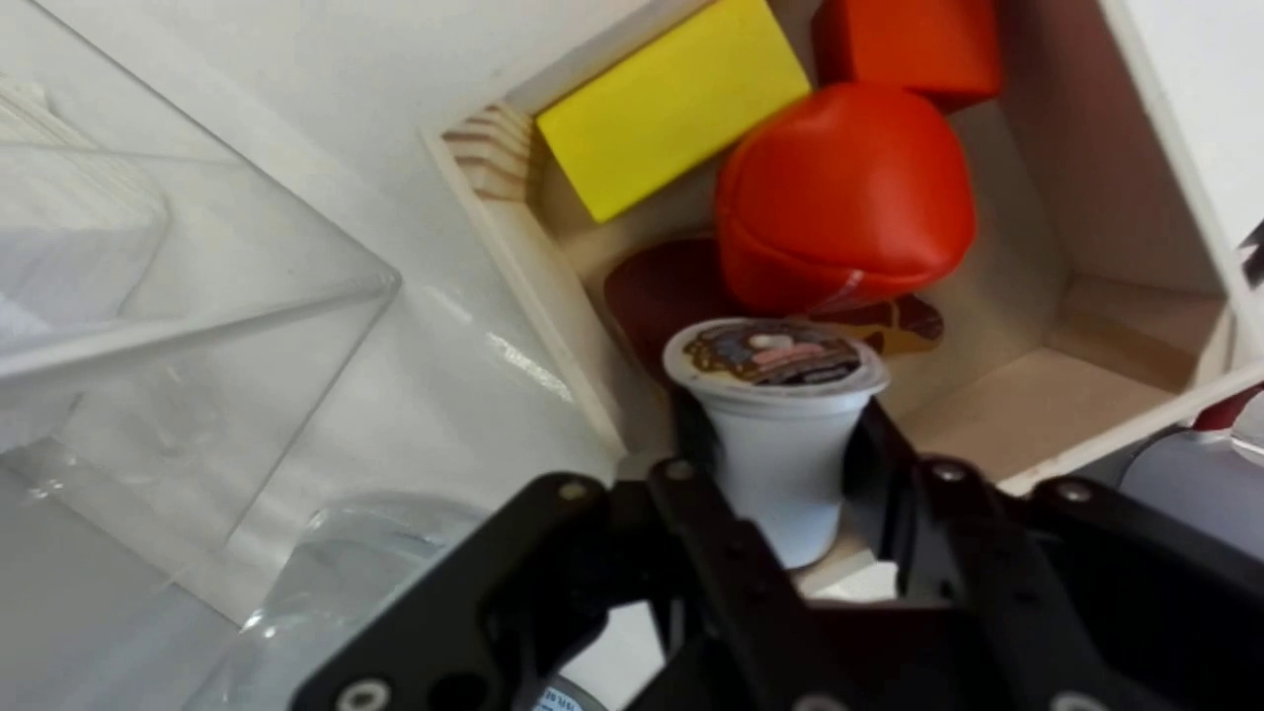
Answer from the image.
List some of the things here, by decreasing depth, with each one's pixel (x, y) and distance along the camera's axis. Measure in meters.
clear plastic container: [173, 317]; 0.221 m
wooden box: [1097, 303]; 0.185 m
white napkin stack: [81, 225]; 0.181 m
yellow block: [671, 105]; 0.169 m
red block: [947, 52]; 0.155 m
red ball: [852, 195]; 0.150 m

